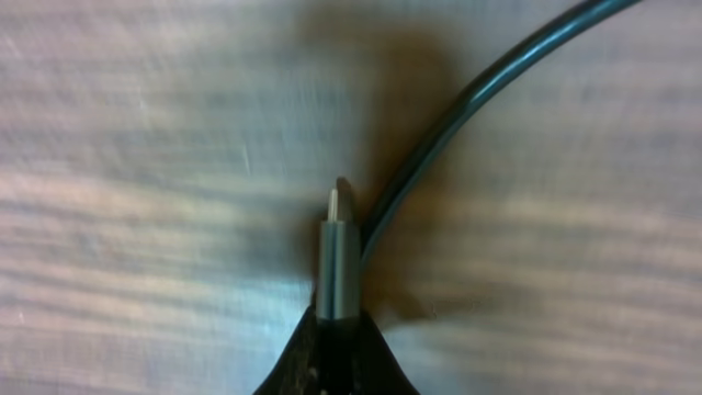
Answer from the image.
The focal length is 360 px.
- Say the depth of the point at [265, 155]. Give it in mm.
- Approx. 84mm.
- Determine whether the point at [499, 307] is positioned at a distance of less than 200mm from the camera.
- Yes.
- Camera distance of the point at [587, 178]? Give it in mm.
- Approx. 81mm.
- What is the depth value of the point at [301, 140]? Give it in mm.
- Approx. 82mm.
